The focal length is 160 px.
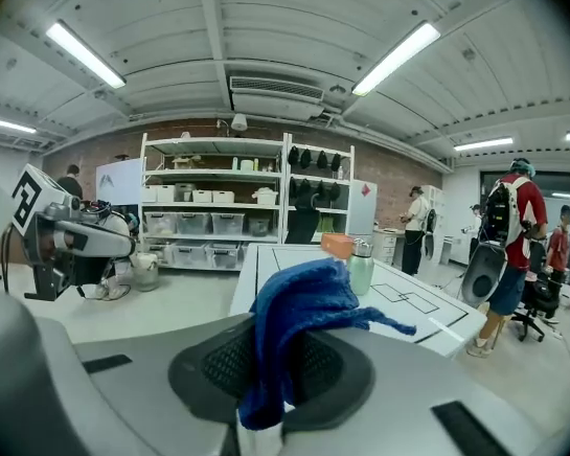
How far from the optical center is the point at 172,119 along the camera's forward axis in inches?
87.73

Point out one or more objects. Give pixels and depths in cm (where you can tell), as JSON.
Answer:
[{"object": "cloth", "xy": [296, 321]}, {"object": "container", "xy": [361, 269], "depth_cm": 36.6}]

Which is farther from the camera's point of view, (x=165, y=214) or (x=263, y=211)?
(x=263, y=211)

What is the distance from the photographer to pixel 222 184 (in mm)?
2475

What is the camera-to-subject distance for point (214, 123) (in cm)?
240.8

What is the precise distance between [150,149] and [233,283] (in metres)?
2.770

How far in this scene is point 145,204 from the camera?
174.3 centimetres

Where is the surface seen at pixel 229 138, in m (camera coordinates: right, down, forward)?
(-0.726, -1.199, 1.891)

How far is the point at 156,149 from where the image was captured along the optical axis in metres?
1.896

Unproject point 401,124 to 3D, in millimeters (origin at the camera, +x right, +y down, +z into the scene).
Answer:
(2410, -2158, 2563)

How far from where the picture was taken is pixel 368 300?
345 millimetres

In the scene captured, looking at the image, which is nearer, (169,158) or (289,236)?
(289,236)

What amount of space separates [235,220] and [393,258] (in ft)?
10.297

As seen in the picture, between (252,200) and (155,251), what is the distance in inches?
66.67

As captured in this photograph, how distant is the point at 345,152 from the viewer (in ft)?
9.596

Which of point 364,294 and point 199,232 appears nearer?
point 364,294

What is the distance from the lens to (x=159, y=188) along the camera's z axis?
5.779 ft

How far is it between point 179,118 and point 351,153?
3038 millimetres
